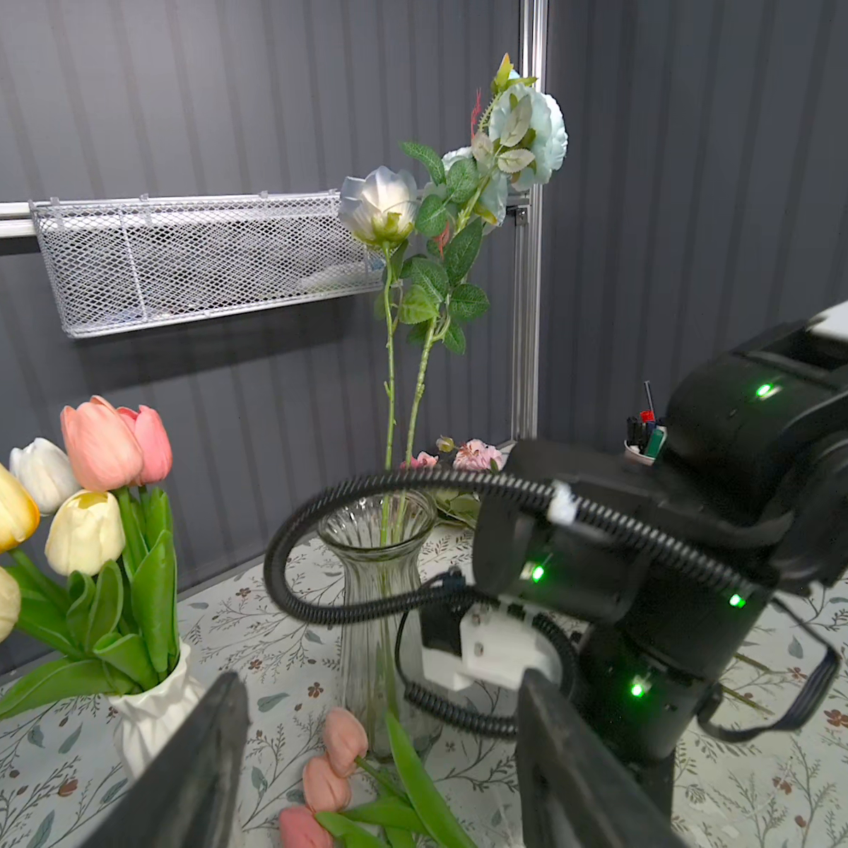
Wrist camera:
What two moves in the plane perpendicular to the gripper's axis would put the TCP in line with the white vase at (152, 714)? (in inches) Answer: Left 5.4 in; down 7.6 in.
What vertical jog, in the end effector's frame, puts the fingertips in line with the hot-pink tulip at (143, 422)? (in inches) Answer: Down 1.3 in.
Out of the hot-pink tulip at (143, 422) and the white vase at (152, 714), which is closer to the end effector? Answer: The hot-pink tulip.
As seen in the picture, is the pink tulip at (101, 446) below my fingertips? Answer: No.
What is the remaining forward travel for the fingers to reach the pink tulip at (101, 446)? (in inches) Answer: 5.7 in.
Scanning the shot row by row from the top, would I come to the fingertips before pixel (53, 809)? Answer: Yes.
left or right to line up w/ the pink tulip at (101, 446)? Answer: Left.
